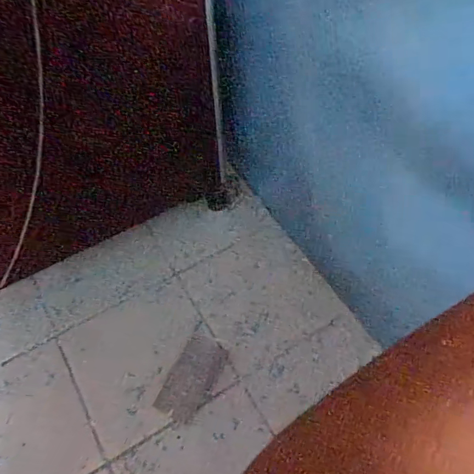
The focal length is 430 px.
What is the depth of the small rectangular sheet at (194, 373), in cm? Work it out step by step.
Opposite edges: (215, 341), (171, 417)
True size ≈ 12.4 cm
Apparent size = sqrt((215 - 171)^2 + (417 - 341)^2) = 88 px
Depth = focal length * true size / apparent size = 430 * 12.4 / 88 = 60.6 cm
